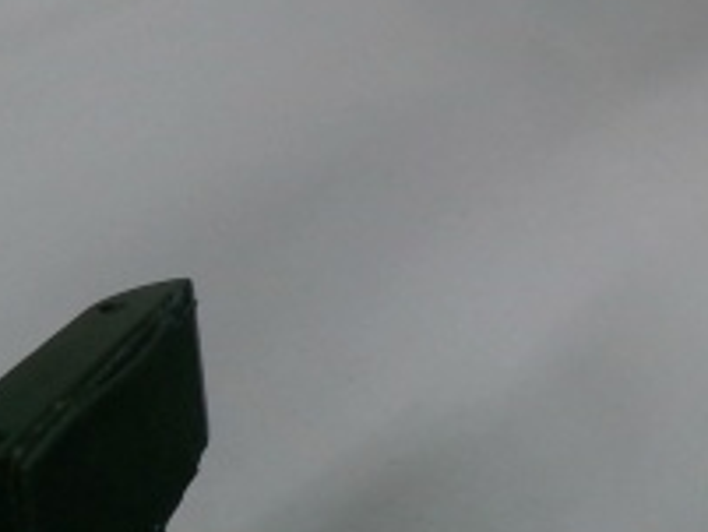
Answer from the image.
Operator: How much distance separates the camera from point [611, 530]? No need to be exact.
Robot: 13 centimeters.
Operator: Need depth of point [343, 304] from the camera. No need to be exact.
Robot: 16 centimeters.
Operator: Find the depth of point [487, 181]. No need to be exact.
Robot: 18 centimeters.
